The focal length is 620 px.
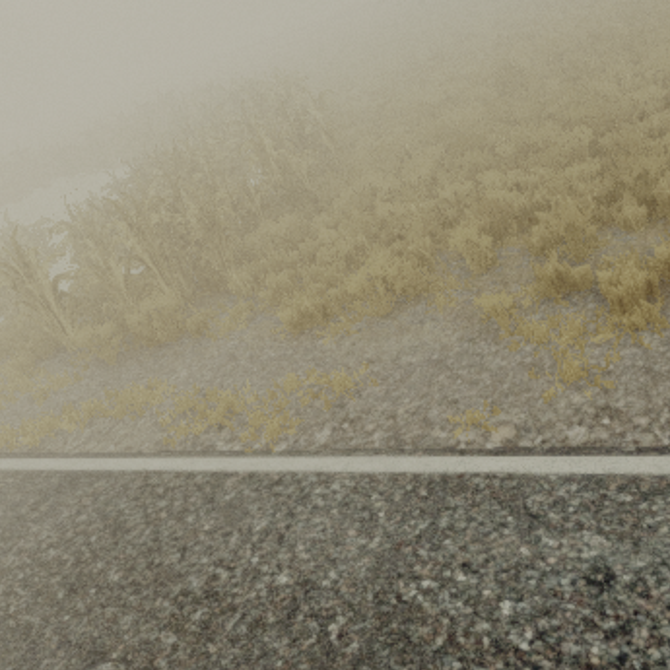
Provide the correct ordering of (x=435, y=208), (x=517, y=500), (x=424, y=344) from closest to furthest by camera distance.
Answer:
(x=517, y=500), (x=424, y=344), (x=435, y=208)

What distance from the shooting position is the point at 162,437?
7.19 metres

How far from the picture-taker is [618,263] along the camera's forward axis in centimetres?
598

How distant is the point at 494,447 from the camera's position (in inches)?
194

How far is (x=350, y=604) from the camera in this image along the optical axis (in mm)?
4214

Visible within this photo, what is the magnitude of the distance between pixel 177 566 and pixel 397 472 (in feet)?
5.67

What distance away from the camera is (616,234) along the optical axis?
264 inches

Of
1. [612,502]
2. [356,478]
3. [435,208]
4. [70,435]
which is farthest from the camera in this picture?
[435,208]

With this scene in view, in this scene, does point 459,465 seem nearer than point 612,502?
No

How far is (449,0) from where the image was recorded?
32651mm

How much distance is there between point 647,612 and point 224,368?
5.57 m

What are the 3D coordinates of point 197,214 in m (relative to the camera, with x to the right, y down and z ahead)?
(-2.09, -1.92, 9.96)

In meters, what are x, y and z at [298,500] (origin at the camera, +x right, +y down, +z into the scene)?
(-0.24, 1.23, 5.24)

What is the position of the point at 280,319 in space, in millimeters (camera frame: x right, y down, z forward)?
(-608, -230, 7764)

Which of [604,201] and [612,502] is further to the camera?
[604,201]

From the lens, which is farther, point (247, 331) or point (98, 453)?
point (247, 331)

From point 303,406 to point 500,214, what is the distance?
339 cm

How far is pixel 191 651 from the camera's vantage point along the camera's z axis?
4.50 m

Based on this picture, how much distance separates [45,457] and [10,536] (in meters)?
1.27

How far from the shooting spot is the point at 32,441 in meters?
8.20

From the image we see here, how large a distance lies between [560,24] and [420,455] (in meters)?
16.0

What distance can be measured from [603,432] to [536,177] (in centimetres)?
510

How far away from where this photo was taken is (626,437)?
14.4ft
